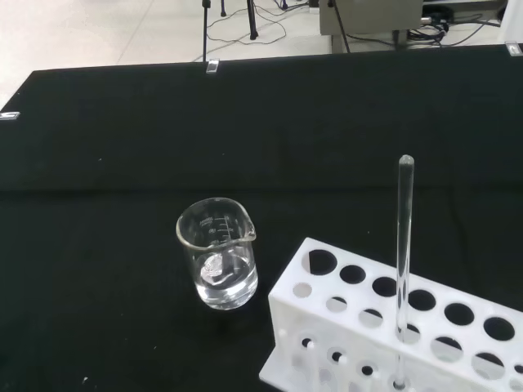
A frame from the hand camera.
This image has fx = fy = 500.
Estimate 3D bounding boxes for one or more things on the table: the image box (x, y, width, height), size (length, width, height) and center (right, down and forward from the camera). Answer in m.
glass beaker: [177, 198, 80, 112], [0.068, 0.067, 0.099], [-0.040, 0.059, 0.497] m

